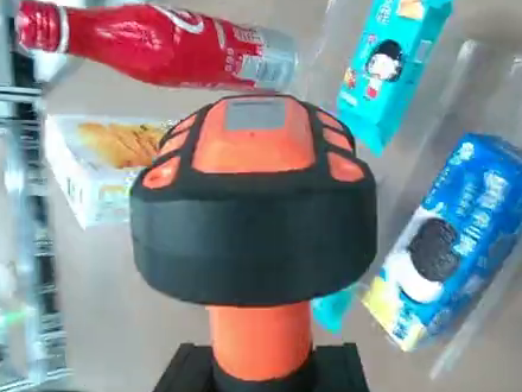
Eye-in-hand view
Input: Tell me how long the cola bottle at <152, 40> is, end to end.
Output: 183 mm.
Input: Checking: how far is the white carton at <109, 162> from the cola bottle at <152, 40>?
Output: 84 mm.
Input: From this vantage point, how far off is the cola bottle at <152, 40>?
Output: 287 mm.
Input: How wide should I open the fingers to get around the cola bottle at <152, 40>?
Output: 48 mm.
